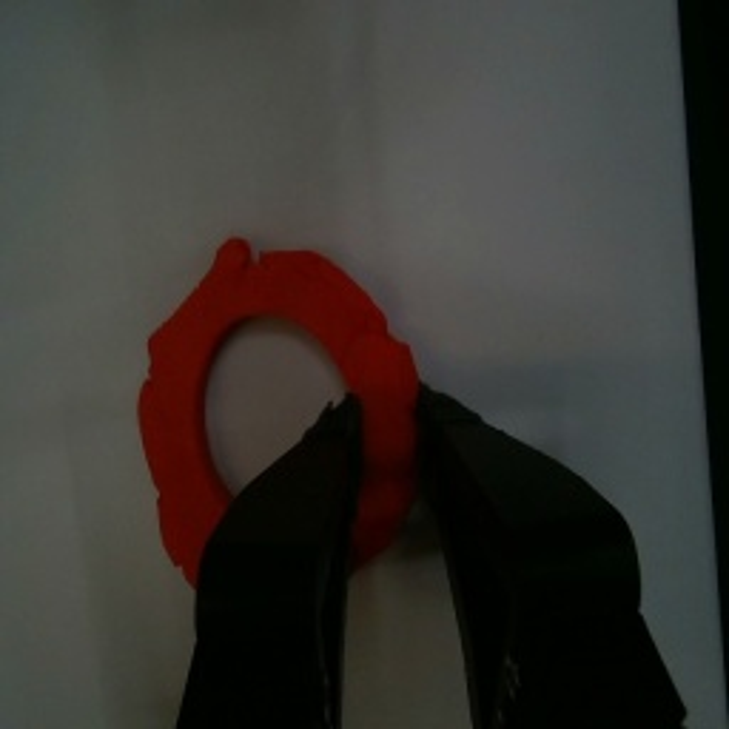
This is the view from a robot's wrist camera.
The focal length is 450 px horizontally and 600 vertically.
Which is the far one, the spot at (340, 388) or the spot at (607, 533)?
spot at (340, 388)

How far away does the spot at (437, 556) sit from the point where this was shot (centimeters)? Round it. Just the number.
14

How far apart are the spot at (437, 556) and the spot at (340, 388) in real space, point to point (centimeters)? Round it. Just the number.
5

